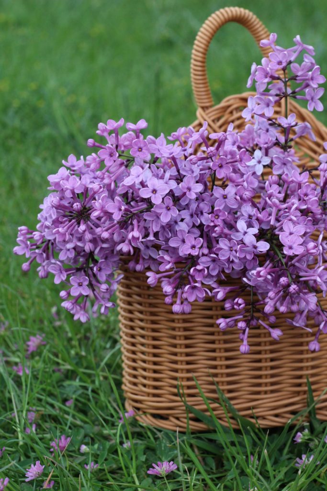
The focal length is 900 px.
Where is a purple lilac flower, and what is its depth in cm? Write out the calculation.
Location: (154, 190)
Opposite edges: (140, 193), (168, 187)
Apparent size = sqrt((168 - 140)**2 + (193 - 187)**2) = 29 px
Actual size ~ 1.9 cm
Depth = focal length * actual size / apparent size = 900 * 1.9 / 29 = 59.0 cm
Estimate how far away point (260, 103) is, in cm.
64.2
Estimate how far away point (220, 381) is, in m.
0.64
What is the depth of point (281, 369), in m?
0.64
